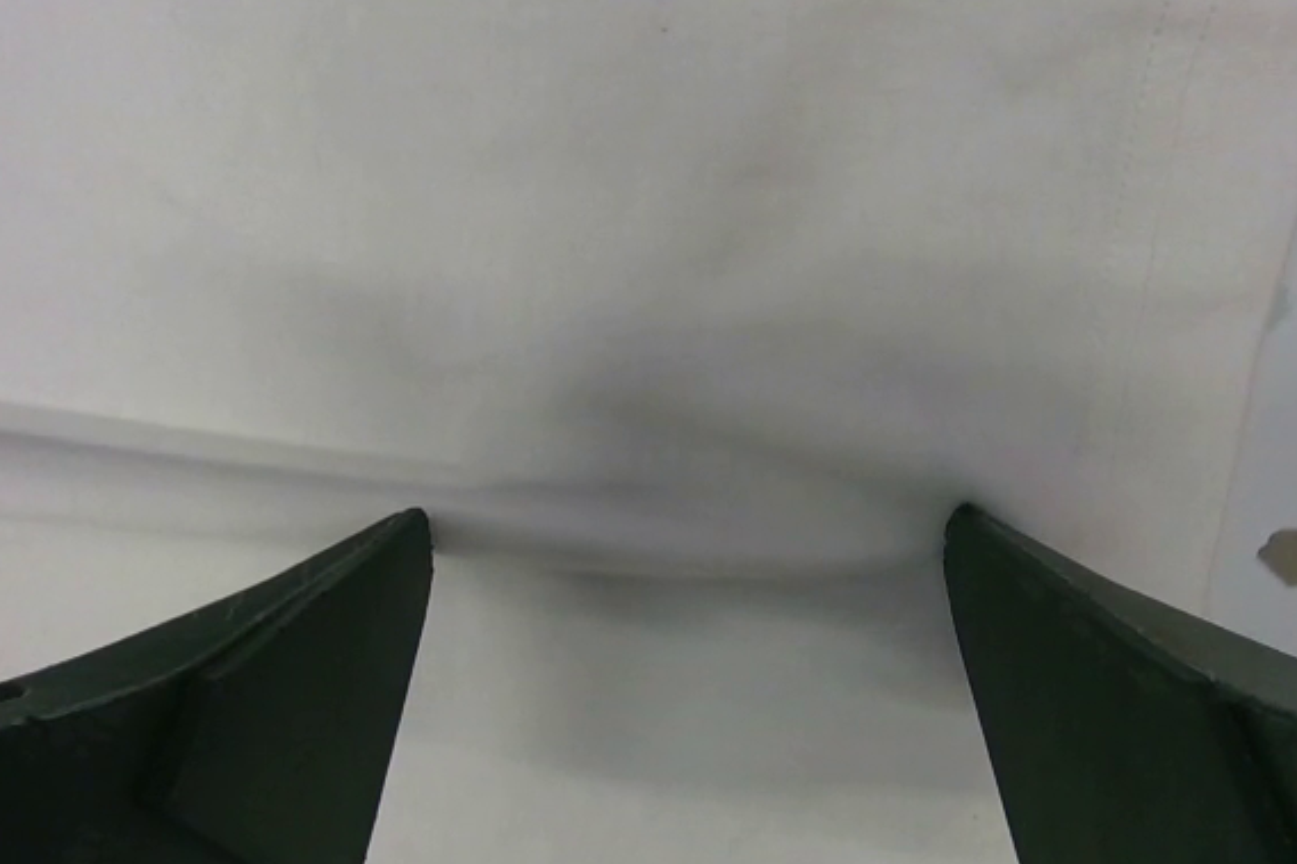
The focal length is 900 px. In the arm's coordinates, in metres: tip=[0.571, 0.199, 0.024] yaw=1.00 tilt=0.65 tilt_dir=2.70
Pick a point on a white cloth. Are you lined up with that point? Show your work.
White cloth: at (648, 224)
Going straight down, the gripper lands at: (688, 524)
Gap right in the image ≈ -0.006 m
Gap up in the image ≈ 0.050 m
Image right, in the arm's axes = (cos(yaw), sin(yaw)) = (cos(1.00), sin(1.00)) = (0.540, 0.841)
Image up, in the arm's axes = (-sin(yaw), cos(yaw)) = (-0.841, 0.540)
Move = gap right × image right + gap up × image up = -0.006 × (0.540, 0.841) + 0.050 × (-0.841, 0.540) = (-0.045, 0.022) m
New position = tip + move = (0.571, 0.199) + (-0.045, 0.022) = (0.526, 0.221) m
Distance to move = √((-0.045)² + 0.022²) = 0.050 m
Lined up (within 0.02 m)? 0.050 ≥ 0.02, so no
